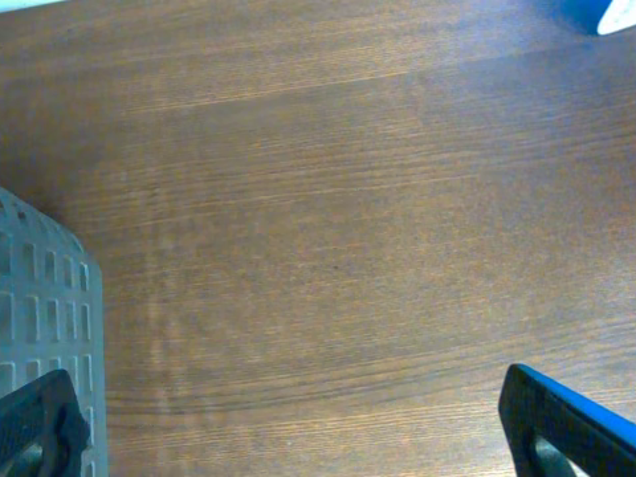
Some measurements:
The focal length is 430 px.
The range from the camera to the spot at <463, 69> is 0.394 m.
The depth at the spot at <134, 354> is 0.353 m.
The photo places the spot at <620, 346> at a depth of 0.336 m.
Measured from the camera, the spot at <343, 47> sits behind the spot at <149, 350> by 0.054 m.
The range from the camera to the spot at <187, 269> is 0.367 m.
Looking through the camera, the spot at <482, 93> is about 0.388 m away.
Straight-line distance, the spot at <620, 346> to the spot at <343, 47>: 0.340 m.
